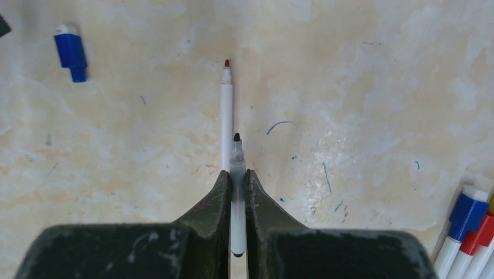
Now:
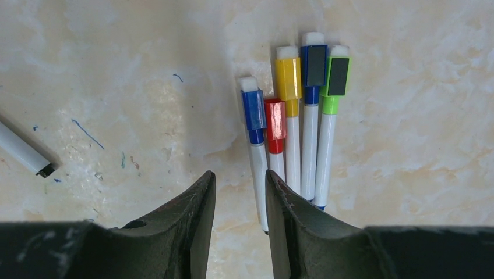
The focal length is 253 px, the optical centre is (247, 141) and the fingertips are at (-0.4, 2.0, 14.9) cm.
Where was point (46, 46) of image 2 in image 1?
[340, 108]
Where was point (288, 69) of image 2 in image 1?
out of view
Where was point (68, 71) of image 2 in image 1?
[342, 129]
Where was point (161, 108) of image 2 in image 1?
[391, 181]
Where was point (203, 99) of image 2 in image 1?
[426, 187]
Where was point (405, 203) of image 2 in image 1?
out of view
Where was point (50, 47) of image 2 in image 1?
[342, 110]
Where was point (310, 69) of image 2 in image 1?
out of view
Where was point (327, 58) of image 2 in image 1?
out of view
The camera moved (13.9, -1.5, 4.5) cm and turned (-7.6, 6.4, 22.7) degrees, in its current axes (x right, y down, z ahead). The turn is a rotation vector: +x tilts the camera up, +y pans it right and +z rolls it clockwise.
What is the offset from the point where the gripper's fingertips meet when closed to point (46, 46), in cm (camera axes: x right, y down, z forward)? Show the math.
In image 1: (340, 108)
Lens distortion: small
Without the rotation = (340, 108) rotated by (7.6, -6.4, -22.7) degrees = (286, 47)
Shift in x = 286 - 46 = 240 px
Pixels from centre = 286 - 247 = 39 px
Depth = (focal length · move right - pixels from centre · move ahead) / shift = (253 · 13.9 - 39 · 4.5) / 240 = (3516.7 - 175.5) / 240 = 3341.2 / 240 = 13.9 cm
Right of the camera ≈ -11.2 cm
Down from the camera ≈ -5.3 cm
Offset = (right, down, depth) - fingertips = (-11.2, -5.3, 13.9) - (-0.4, 2.0, 14.9) = (-10.8, -7.3, -1.0) cm
Would closing now pinch that exact spot? no
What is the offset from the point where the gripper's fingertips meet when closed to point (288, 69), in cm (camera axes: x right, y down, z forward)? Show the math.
In image 1: out of view, so can't triangulate
Depth ≈ 14.4 cm
Right of the camera = (x - centre x) · depth / focal length = (288 - 247) · 14.4 / 253 = 2.3 cm
Down from the camera = (y - centre y) · depth / focal length = (69 - 141) · 14.4 / 253 = -4.1 cm
Offset = (right, down, depth) - fingertips = (2.3, -4.1, 14.4) - (-0.4, 2.0, 14.9) = (2.7, -6.1, -0.5) cm
Would closing now pinch that exact spot? no
